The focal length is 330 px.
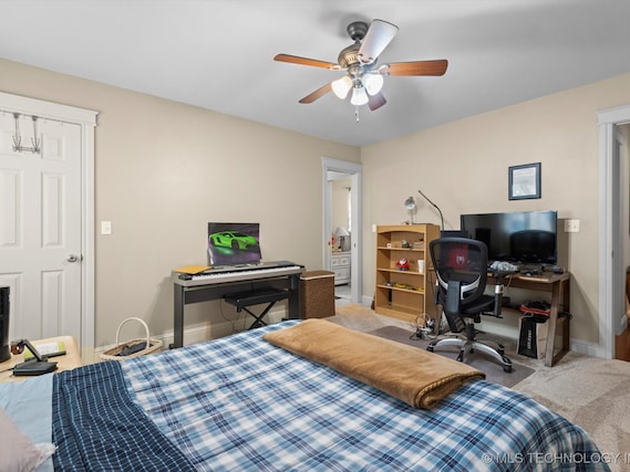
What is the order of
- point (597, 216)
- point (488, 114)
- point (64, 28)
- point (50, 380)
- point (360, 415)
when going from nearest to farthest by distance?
point (360, 415) → point (50, 380) → point (64, 28) → point (597, 216) → point (488, 114)

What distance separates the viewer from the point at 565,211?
3030mm

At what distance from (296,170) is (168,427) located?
11.9 ft

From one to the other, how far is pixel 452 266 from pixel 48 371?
2717mm

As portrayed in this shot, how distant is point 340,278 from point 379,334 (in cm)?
281

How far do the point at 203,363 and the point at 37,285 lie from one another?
84.9 inches

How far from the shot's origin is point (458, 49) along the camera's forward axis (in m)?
2.31

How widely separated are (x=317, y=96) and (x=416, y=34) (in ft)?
2.62

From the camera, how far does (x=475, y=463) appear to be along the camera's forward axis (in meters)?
0.78

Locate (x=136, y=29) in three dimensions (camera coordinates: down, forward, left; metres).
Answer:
(-1.35, 2.19, 1.16)

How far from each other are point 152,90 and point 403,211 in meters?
3.24

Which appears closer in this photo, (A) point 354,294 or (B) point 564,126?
(B) point 564,126

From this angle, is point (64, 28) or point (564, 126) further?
point (564, 126)

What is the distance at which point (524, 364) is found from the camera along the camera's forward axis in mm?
2719

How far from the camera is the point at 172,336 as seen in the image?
3380 millimetres

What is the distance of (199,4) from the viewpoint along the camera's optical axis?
1.95 m

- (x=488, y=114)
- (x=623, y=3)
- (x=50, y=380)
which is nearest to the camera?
(x=50, y=380)

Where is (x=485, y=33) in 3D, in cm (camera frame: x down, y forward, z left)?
(-135, 213, -114)

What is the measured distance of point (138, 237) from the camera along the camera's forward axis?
126 inches

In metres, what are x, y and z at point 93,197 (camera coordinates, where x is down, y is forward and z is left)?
(-0.34, 2.94, 1.93)

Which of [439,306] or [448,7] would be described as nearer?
[448,7]

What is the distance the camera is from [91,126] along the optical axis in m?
2.94

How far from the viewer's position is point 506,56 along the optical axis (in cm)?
241
